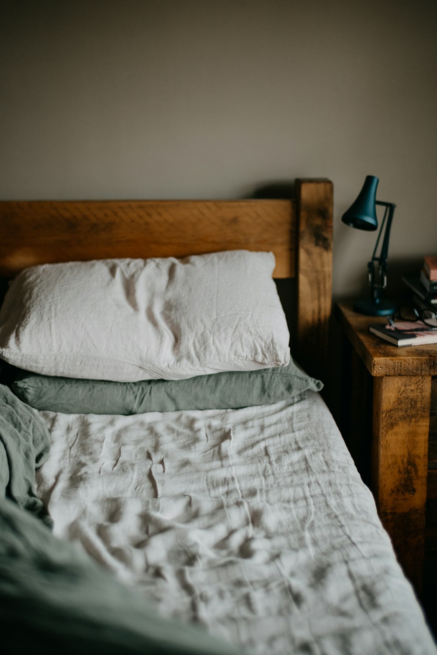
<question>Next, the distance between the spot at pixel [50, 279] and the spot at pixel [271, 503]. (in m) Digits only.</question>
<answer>0.83</answer>
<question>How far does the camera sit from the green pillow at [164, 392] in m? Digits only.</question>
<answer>2.05</answer>
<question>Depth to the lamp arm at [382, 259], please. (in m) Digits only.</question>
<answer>2.23</answer>
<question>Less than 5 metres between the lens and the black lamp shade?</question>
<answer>yep</answer>
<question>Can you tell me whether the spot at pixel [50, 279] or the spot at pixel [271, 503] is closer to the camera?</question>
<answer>spot at pixel [271, 503]</answer>
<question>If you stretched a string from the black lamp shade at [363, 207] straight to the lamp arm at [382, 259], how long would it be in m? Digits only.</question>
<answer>0.18</answer>
